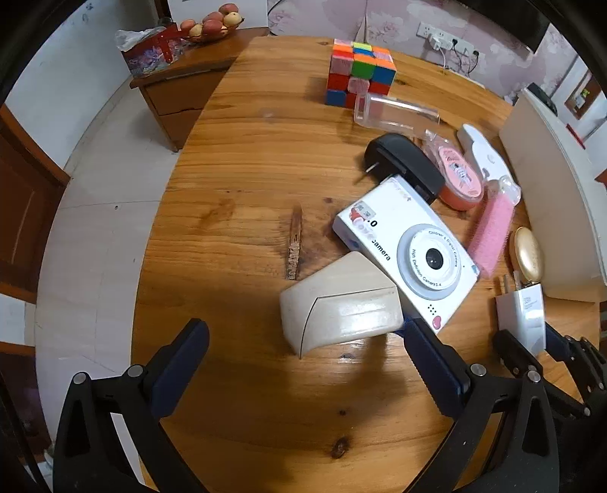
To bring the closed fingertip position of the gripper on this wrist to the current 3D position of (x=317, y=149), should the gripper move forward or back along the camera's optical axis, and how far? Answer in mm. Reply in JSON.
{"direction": "forward", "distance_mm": 33}

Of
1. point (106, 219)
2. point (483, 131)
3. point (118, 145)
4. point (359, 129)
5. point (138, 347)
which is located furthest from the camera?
point (118, 145)

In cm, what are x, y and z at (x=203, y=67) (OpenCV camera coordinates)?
(-33.2, -61.4, 53.2)

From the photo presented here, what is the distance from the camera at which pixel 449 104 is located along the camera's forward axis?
20.8 centimetres

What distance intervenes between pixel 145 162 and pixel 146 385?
1287mm

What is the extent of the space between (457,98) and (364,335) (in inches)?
13.18

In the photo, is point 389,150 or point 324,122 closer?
point 389,150

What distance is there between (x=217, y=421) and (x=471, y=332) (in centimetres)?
17.4

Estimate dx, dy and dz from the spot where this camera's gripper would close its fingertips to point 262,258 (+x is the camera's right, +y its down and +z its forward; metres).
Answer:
(-0.024, -0.032, 0.005)

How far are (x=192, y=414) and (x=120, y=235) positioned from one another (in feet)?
3.514

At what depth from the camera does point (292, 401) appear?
111 mm

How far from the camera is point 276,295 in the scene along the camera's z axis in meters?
0.129

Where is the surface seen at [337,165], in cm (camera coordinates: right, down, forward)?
(2.4, -6.4, 16.0)

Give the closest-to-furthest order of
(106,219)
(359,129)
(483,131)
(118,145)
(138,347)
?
(138,347) → (359,129) → (483,131) → (106,219) → (118,145)

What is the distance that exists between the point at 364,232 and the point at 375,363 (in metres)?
0.075

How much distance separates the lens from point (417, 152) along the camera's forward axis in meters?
0.141

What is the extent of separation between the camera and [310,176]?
0.155 metres

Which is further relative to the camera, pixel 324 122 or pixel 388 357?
pixel 324 122

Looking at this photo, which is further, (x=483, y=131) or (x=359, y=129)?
(x=483, y=131)

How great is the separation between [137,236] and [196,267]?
0.960m

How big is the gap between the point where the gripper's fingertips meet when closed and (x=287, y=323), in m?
0.030

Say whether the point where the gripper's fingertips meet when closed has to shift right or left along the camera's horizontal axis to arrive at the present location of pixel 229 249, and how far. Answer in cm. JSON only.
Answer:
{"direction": "left", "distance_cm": 4.5}

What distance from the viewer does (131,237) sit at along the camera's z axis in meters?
0.822

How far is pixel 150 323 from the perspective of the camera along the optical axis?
119mm

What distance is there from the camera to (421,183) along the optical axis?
13.3 cm

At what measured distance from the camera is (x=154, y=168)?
932 mm

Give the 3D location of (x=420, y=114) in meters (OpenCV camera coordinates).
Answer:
(0.087, -0.105, 0.136)
